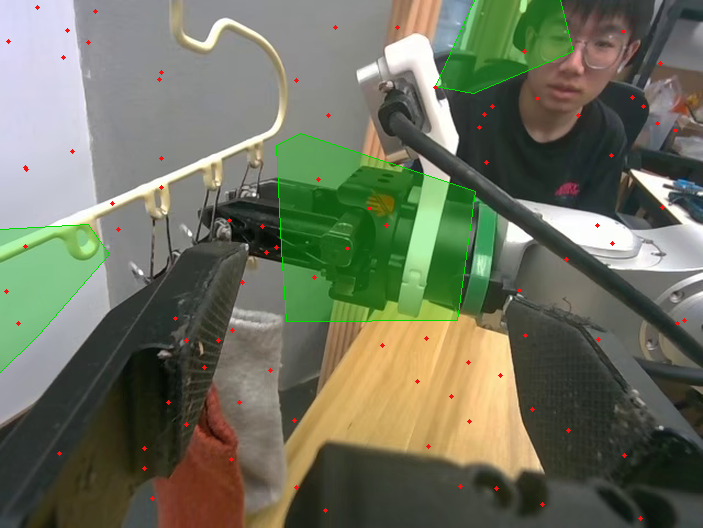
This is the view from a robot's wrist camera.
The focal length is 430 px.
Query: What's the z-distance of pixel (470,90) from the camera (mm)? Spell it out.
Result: Nine hundred one millimetres
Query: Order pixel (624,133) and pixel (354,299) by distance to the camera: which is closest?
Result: Pixel (354,299)
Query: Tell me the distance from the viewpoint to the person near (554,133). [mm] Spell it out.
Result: Eight hundred seventy-five millimetres
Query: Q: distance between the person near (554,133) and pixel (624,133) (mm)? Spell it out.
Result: One hundred sixty-five millimetres
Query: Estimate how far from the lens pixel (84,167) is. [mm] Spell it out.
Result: Nine hundred fifty millimetres
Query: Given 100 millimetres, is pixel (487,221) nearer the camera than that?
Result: No
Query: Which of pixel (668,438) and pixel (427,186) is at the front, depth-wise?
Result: Pixel (668,438)
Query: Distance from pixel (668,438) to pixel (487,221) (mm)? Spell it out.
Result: One hundred thirty-one millimetres
